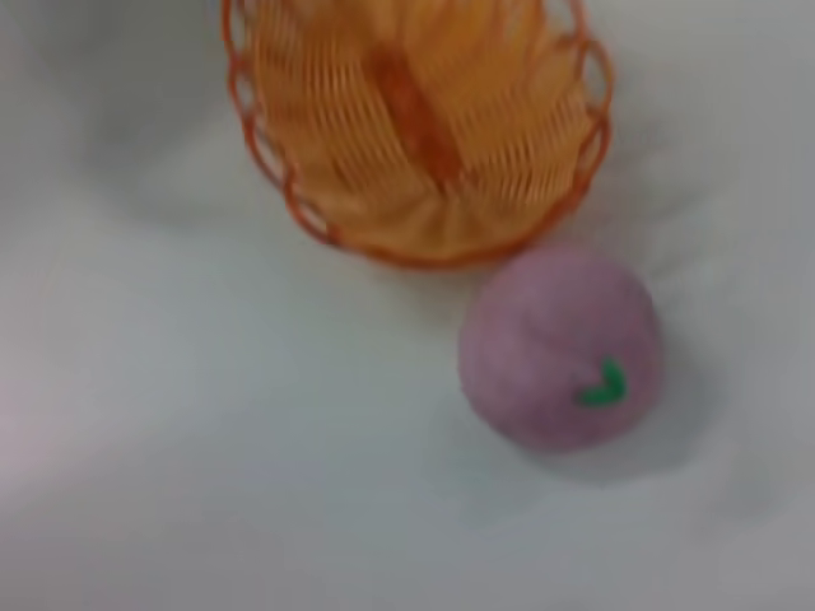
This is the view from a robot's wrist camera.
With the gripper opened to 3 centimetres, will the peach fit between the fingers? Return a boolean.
False
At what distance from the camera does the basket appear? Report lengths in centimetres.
The basket sits about 29.9 centimetres away.
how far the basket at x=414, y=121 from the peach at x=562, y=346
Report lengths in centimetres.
approx 12.3 centimetres
